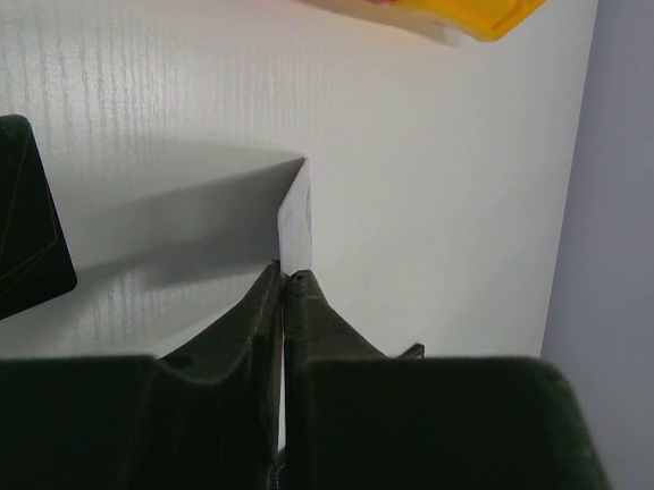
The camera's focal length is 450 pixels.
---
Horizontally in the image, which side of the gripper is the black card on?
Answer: Left
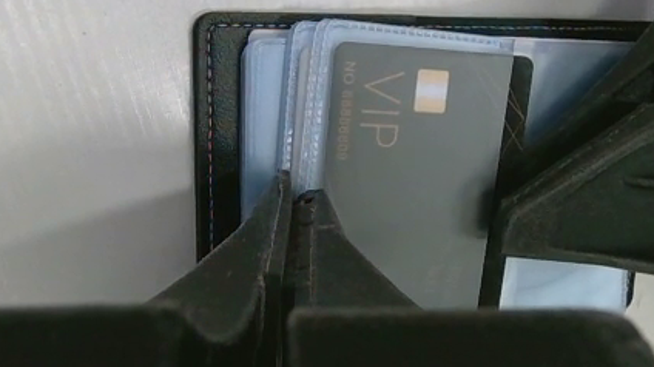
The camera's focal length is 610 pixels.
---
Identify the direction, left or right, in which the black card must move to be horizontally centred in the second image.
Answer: Left
